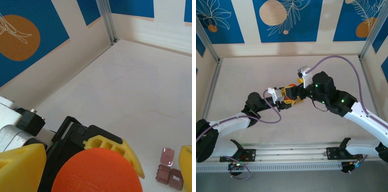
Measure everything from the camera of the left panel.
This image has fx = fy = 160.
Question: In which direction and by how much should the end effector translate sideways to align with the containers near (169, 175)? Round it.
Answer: right: 13 centimetres

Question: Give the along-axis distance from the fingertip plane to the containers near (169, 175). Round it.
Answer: about 17 centimetres

